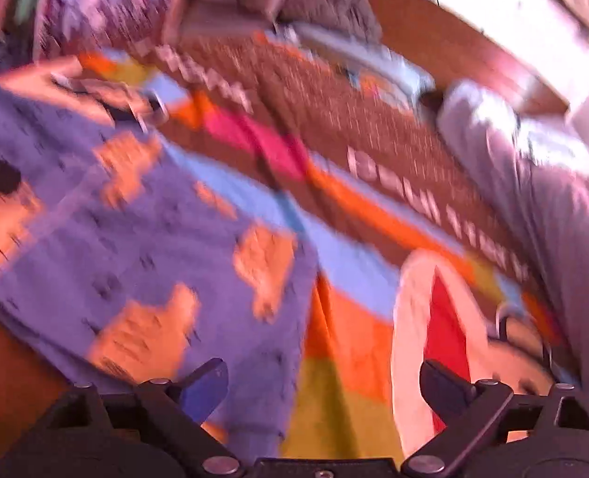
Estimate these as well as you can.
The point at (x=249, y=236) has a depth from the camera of 10.6 in.
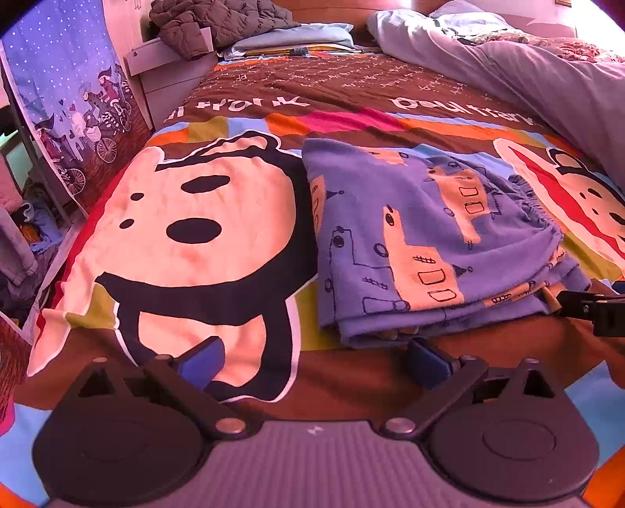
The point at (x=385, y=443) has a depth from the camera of 2.0 in.
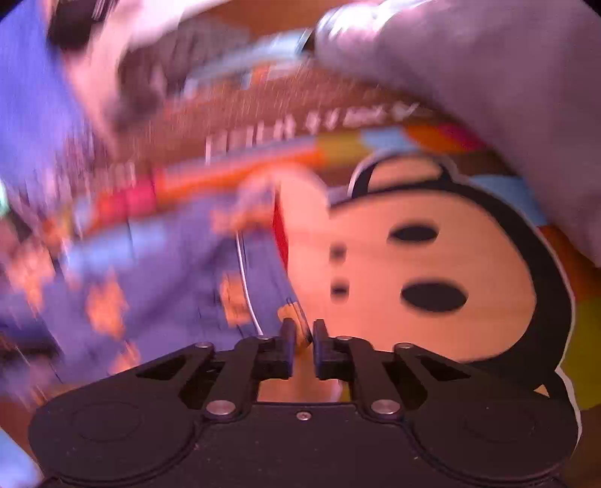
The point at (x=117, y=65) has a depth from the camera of 45.3 in.
